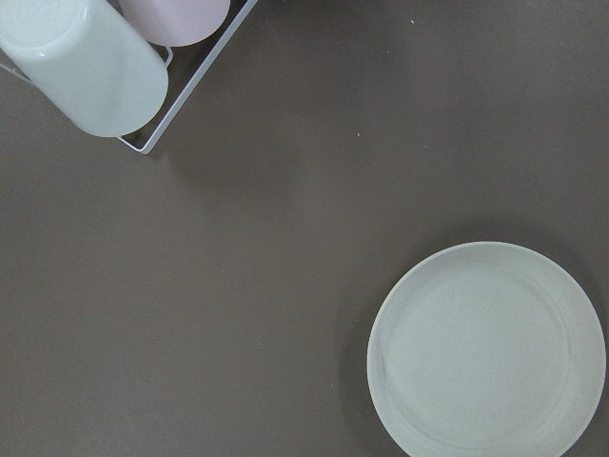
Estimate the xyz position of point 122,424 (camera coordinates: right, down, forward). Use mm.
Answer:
(-160, 169, 387)

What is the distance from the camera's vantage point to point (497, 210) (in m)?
0.389

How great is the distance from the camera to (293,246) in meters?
0.387

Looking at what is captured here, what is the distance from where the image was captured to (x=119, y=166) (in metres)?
0.385

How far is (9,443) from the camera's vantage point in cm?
38.6

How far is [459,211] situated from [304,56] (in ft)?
0.628

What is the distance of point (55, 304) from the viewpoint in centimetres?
38.6

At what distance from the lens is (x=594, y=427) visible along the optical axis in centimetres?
39.1

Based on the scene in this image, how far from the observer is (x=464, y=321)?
38.8 cm

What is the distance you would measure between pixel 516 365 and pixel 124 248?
1.176ft

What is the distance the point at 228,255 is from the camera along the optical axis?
0.387 m

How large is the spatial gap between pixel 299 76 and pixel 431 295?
0.223 m

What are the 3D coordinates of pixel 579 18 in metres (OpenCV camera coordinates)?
(0.241, -0.187, 0.386)

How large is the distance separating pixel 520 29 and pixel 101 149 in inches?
14.98

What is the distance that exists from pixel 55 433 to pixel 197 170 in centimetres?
26.2

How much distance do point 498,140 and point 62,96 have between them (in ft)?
1.104

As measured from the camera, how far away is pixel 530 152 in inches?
15.26

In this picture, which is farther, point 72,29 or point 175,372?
point 175,372

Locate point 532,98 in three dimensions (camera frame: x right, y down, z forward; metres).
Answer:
(0.199, -0.116, 0.387)
